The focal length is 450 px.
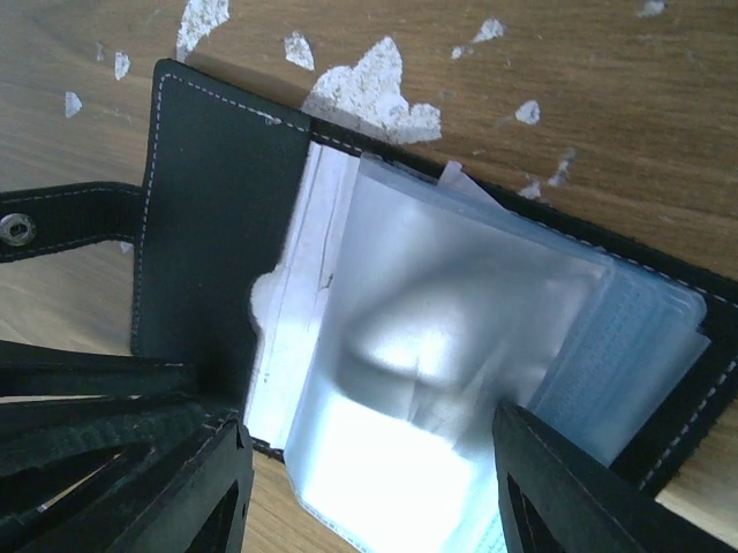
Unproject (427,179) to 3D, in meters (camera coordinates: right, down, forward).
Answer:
(0.013, -0.022, 0.101)

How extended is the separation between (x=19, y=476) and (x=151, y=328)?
56 mm

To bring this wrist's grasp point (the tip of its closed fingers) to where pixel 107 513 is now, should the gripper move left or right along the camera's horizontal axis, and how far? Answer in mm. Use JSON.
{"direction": "left", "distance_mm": 33}

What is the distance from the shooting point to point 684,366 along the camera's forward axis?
0.084 metres

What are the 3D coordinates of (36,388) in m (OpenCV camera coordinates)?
(-0.094, 0.031, 0.125)

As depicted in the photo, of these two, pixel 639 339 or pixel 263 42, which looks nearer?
pixel 639 339

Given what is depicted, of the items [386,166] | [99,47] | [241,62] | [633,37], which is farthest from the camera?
[99,47]

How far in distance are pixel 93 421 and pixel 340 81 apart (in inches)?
4.07

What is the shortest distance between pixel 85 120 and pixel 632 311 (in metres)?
0.181

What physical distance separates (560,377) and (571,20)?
0.218ft

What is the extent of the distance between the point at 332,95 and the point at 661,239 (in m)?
0.078

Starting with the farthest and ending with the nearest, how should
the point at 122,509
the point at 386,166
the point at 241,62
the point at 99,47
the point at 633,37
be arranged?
the point at 99,47, the point at 241,62, the point at 386,166, the point at 633,37, the point at 122,509

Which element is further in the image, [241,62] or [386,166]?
[241,62]

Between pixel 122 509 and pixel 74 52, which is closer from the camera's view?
pixel 122 509

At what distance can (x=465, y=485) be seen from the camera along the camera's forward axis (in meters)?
0.101

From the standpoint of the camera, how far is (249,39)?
118mm

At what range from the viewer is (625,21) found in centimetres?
7.8

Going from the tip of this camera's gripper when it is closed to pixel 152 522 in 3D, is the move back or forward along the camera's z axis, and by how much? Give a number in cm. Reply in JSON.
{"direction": "back", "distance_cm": 3.8}

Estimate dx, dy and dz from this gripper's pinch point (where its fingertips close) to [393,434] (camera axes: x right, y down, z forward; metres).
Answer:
(0.005, 0.004, 0.010)

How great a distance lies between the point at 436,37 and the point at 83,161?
0.466 feet

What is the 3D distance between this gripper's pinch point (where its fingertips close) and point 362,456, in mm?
21

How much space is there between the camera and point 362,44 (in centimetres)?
10.3

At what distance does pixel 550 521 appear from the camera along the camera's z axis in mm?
72

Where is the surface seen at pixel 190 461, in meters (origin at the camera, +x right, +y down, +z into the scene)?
(-0.028, 0.029, 0.070)

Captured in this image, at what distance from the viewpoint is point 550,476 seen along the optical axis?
0.070 m

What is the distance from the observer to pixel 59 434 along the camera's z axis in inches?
4.18

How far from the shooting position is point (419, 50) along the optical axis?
97 mm
